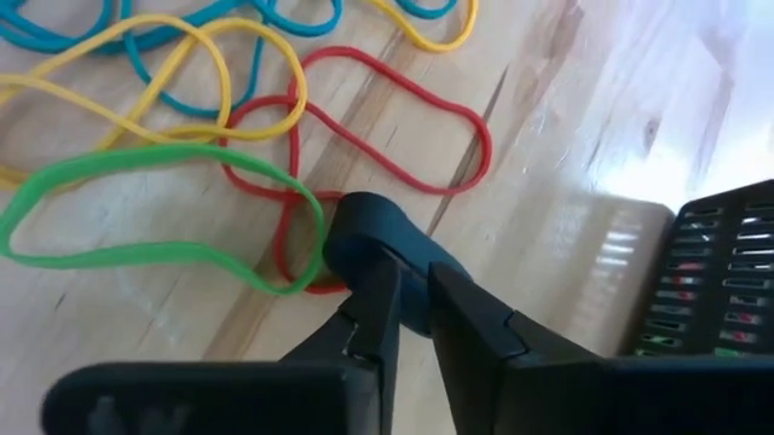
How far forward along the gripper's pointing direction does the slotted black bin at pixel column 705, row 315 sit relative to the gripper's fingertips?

About 0.029 metres.

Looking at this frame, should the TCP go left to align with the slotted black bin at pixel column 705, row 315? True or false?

False.

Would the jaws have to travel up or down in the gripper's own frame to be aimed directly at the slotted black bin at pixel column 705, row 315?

Down.

